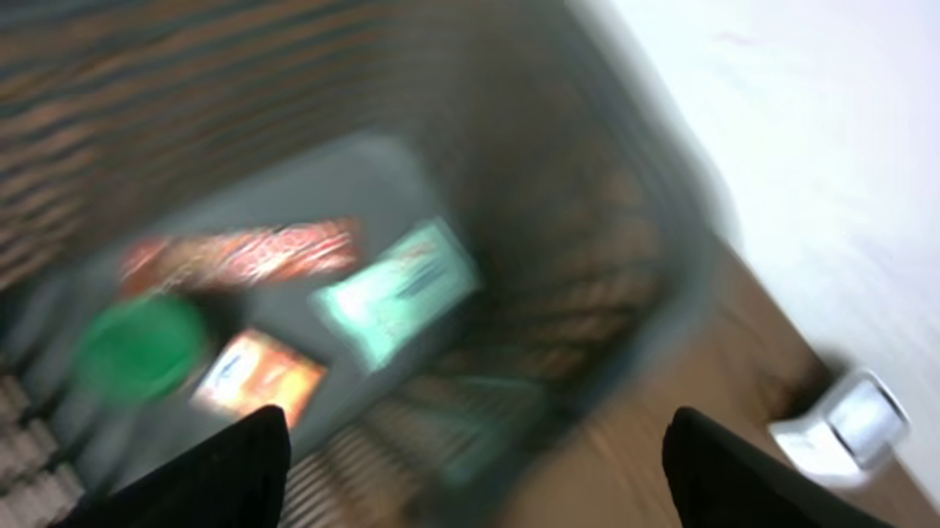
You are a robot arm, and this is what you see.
Q1. Should I advise someone starting from the green lid to search to the left in the image for the pale green wipes packet at (400, 294)?
A1. No.

Q2. Which edge should a side-to-side scan start from, right or left, if the pale green wipes packet at (400, 294) is meant to come ahead of the green lid?
A2. Right.

